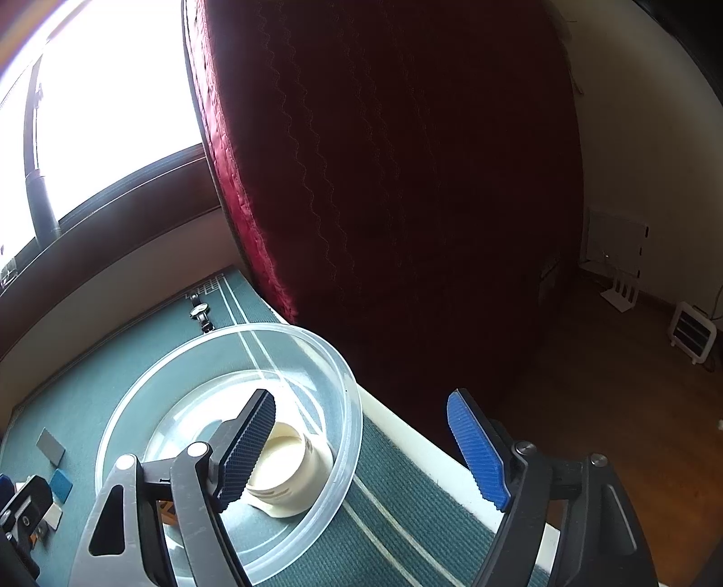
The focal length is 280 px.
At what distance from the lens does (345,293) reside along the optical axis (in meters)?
0.367

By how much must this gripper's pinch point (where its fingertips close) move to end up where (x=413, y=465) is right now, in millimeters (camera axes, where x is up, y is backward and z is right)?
(-51, -17, 29)

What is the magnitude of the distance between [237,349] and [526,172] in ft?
2.458

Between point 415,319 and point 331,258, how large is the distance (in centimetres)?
18.4

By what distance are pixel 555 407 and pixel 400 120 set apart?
0.987 meters

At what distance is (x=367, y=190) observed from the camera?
32.8 cm

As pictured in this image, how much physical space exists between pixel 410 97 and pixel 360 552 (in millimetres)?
488

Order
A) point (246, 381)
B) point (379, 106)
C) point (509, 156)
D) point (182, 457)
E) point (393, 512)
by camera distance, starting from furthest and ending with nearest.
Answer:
point (509, 156) → point (379, 106) → point (246, 381) → point (393, 512) → point (182, 457)

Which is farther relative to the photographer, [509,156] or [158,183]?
[509,156]

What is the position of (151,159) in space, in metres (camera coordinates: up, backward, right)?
(0.376, -0.434, -0.504)

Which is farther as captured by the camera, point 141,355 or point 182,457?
point 141,355

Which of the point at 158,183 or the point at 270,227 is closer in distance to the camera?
the point at 270,227

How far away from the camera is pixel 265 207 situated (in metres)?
0.284

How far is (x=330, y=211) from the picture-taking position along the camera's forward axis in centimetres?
31.8

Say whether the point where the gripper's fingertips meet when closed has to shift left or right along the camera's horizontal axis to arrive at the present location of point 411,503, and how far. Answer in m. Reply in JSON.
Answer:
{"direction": "right", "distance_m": 0.025}

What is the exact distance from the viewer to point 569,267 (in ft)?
3.602

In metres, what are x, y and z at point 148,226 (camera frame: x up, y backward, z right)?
(0.173, -0.392, -0.409)

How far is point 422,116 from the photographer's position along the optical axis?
32.8cm

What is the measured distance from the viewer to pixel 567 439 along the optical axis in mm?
671

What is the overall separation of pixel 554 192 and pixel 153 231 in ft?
3.720

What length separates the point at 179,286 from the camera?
1.536 ft

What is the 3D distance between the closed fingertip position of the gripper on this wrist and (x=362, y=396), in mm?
74

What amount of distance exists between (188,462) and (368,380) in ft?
1.262

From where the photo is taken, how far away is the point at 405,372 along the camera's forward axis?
48.2 cm

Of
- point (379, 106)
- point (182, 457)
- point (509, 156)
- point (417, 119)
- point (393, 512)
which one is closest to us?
point (182, 457)

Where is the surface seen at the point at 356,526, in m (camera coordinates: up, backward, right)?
(-0.113, -0.120, -0.004)

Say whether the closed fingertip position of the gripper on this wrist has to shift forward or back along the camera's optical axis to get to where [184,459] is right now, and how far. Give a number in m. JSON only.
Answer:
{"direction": "back", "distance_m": 0.067}
